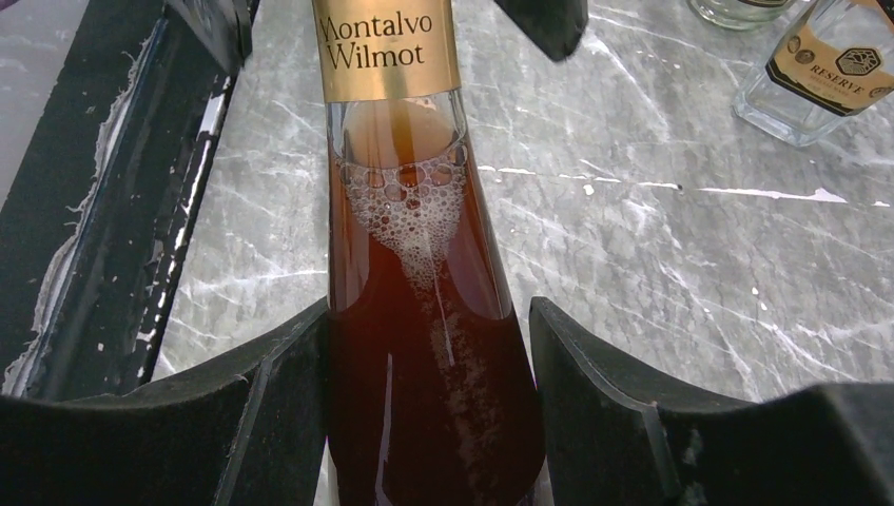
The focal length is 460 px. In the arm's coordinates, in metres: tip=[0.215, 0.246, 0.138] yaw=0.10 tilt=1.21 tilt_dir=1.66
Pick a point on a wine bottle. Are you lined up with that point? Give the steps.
Wine bottle: pixel (435, 424)
Where the gripper would land if it went straight down: (437, 308)
Gap right in the picture ≈ 0.001 m
Gap up in the picture ≈ -0.034 m
Picture right, in the arm's axes = (cos(yaw), sin(yaw)) = (cos(0.10), sin(0.10)) = (0.995, 0.100)
Picture up, in the arm's axes = (-sin(yaw), cos(yaw)) = (-0.100, 0.995)
Move = gap right · picture right + gap up · picture up = 0.001 · (0.995, 0.100) + (-0.034) · (-0.100, 0.995) = (0.004, -0.034) m
Target = tip + move = (0.215, 0.246) + (0.004, -0.034) = (0.219, 0.212) m
Distance to move = √(0.004² + (-0.034)²) = 0.034 m
Lined up (within 0.02 m)? 0.034 ≥ 0.02, so no
